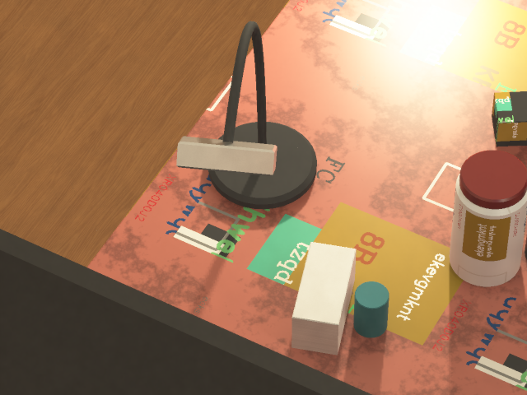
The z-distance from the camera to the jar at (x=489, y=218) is 8 ft.
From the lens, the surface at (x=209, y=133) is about 9 ft away.
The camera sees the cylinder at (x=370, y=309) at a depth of 8 ft.
